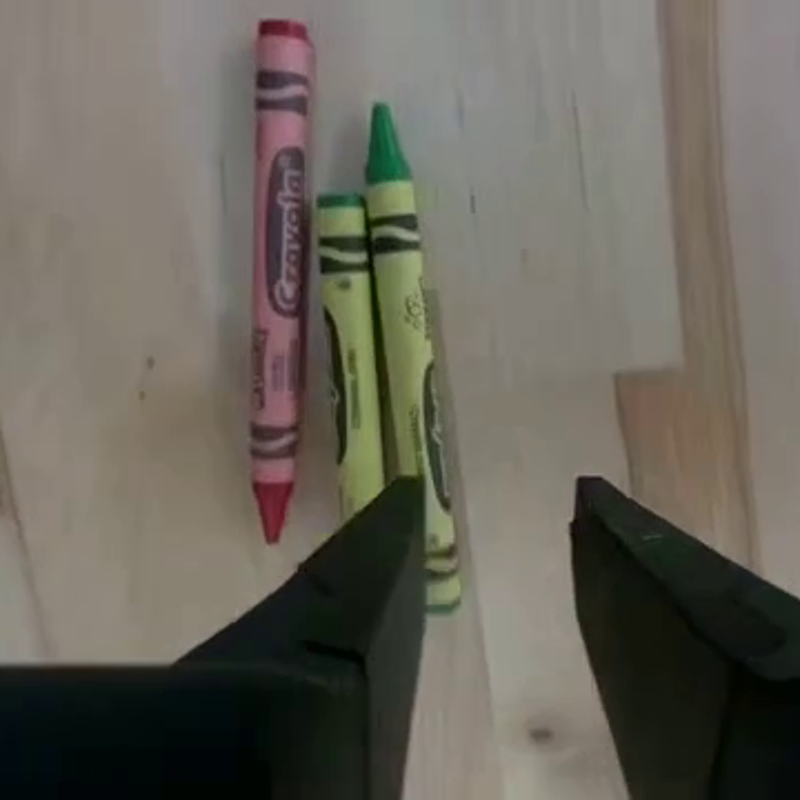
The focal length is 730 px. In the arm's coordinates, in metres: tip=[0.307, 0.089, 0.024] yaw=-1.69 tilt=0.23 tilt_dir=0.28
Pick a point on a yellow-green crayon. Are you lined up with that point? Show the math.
Yellow-green crayon: pixel (416, 412)
Where the gripper would land: (513, 470)
Gap right in the image ≈ -0.018 m
Gap up in the image ≈ 0.012 m
Image right, in the arm's axes = (cos(yaw), sin(yaw)) = (cos(-1.69), sin(-1.69)) = (-0.119, -0.993)
Image up, in the arm's axes = (-sin(yaw), cos(yaw)) = (0.993, -0.119)
Move = gap right · image right + gap up · image up = -0.018 · (-0.119, -0.993) + 0.012 · (0.993, -0.119) = (0.014, 0.016) m
New position = tip + move = (0.307, 0.089) + (0.014, 0.016) = (0.321, 0.105) m
Distance to move = √(0.014² + 0.016²) = 0.021 m
Lined up (within 0.02 m)? 0.021 ≥ 0.02, so no
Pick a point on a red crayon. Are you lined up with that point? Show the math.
Red crayon: pixel (283, 43)
Where the gripper would land: (513, 470)
Gap right in the image ≈ -0.039 m
Gap up in the image ≈ 0.075 m
Image right, in the arm's axes = (cos(yaw), sin(yaw)) = (cos(-1.69), sin(-1.69)) = (-0.119, -0.993)
Image up, in the arm's axes = (-sin(yaw), cos(yaw)) = (0.993, -0.119)
Move = gap right · image right + gap up · image up = -0.039 · (-0.119, -0.993) + 0.075 · (0.993, -0.119) = (0.079, 0.030) m
New position = tip + move = (0.307, 0.089) + (0.079, 0.030) = (0.386, 0.119) m
Distance to move = √(0.079² + 0.030²) = 0.085 m
Lined up (within 0.02 m)? 0.085 ≥ 0.02, so no
